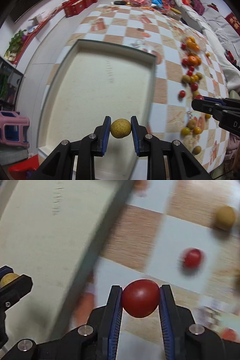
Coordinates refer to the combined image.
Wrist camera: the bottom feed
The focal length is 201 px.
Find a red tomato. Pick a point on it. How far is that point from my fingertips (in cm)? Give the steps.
Where the fingertips would meet: at (140, 297), depth ≈ 12.9 cm
Red tomato: at (139, 297), depth ≈ 10.8 cm
Ahead = object depth − fingertip depth = 10.8 − 12.9 = -2.1 cm
Right of the fingertips ≈ -0.1 cm
Down from the fingertips ≈ -0.6 cm
Straight-line distance = √(ahead² + right² + down²) = √((-2.1)² + (-0.1)² + (-0.6)²) = 2.2 cm
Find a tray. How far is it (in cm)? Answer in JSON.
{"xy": [53, 214], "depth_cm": 24.8}
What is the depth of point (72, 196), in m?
0.244
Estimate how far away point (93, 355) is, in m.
0.065
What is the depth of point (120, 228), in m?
0.223
